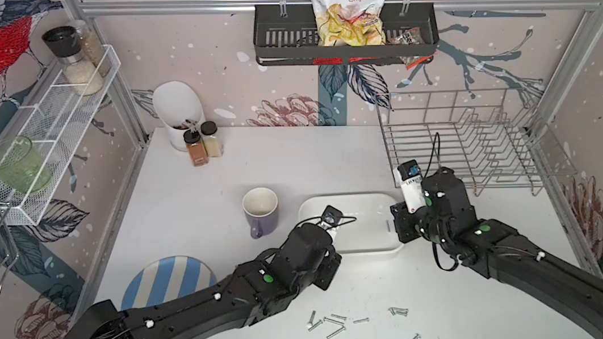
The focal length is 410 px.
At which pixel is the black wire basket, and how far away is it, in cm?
(283, 37), 95.3 cm
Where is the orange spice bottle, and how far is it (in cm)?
(199, 155), 113.0 cm
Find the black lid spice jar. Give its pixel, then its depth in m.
(65, 42), 0.799 m
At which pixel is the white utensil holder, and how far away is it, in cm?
(180, 107), 112.9 cm
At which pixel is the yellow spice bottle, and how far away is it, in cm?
(214, 146), 114.7 cm
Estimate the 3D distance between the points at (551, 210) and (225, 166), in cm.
88.1
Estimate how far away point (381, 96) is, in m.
1.215
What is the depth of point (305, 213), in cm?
99.9
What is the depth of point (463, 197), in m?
0.660
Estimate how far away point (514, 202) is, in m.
1.081
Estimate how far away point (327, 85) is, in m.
1.184
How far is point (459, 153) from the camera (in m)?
1.158
